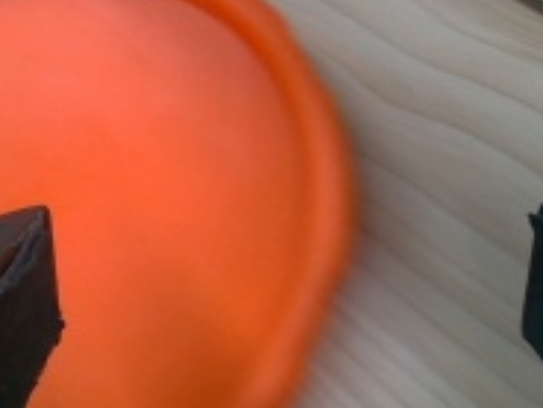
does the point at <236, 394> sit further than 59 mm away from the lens yes
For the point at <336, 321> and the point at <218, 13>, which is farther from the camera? point at <218, 13>
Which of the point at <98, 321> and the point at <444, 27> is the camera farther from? point at <444, 27>
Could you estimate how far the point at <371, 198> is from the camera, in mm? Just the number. 143
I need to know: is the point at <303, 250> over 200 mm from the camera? no
